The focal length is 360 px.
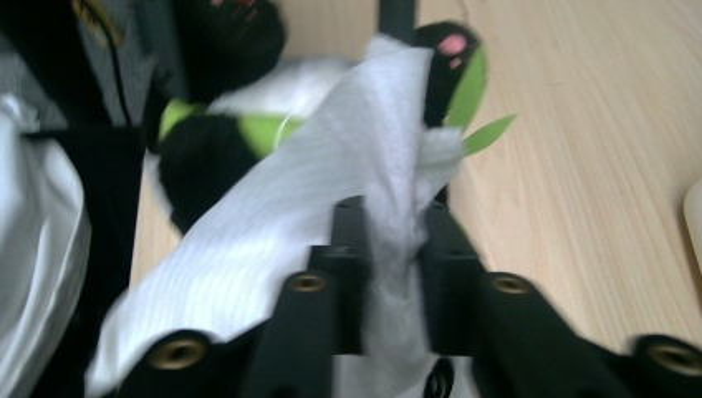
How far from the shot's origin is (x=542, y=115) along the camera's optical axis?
0.292 metres

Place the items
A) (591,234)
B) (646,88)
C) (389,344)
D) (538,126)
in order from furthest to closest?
(646,88), (538,126), (591,234), (389,344)

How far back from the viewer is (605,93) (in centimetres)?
30.9

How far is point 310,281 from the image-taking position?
0.067 metres

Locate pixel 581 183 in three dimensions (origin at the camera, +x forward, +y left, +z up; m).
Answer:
(0.270, -0.175, 0.012)

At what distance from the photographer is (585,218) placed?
0.850ft

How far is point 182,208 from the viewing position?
131 mm

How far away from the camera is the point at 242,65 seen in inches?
5.44

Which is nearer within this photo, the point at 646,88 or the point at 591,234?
the point at 591,234

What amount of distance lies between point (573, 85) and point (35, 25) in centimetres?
50.9

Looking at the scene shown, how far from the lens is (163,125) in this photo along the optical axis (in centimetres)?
13.1

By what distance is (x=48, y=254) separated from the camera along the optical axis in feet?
0.865

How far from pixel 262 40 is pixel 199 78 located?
0.093 feet

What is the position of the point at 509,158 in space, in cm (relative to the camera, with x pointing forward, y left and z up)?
(27.2, -12.0, 3.1)

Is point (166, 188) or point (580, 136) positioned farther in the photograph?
point (580, 136)

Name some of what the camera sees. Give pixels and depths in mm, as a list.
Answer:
- white wet wipe (330, 191): 101 mm

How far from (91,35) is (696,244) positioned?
4.577 ft
